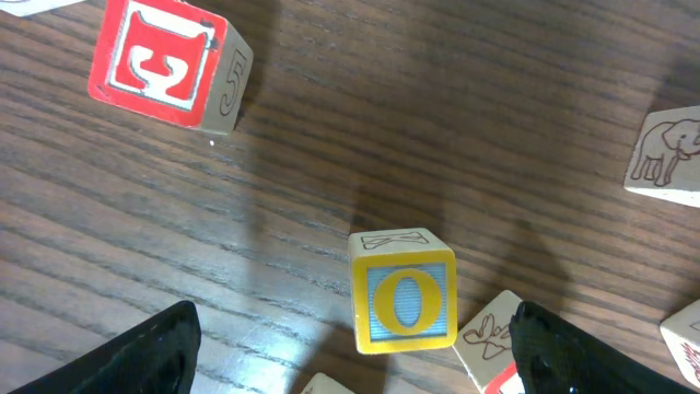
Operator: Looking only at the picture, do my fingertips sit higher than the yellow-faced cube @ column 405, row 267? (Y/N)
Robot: N
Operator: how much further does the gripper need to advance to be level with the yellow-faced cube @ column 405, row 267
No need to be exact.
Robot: 1 centimetre
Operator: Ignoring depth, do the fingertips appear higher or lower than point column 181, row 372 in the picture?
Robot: higher
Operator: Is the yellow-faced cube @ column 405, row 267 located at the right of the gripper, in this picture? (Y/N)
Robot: Y
